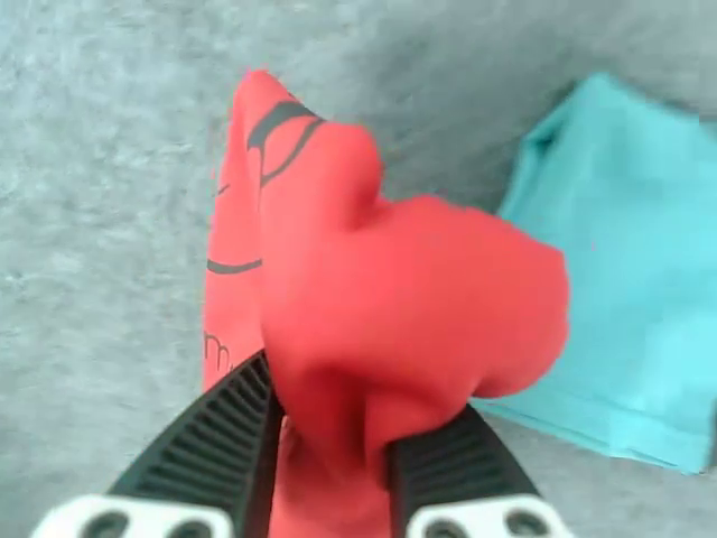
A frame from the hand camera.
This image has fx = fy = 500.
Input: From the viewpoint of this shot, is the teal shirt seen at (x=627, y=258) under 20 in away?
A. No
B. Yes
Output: B
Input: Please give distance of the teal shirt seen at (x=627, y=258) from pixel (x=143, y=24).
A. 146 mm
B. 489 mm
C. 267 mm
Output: C
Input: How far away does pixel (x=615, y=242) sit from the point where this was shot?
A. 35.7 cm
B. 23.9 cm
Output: B
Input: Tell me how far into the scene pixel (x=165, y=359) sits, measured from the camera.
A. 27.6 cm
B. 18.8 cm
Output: A
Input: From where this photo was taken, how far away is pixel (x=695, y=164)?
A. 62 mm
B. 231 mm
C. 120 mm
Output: B
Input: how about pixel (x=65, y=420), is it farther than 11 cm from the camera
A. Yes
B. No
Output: A
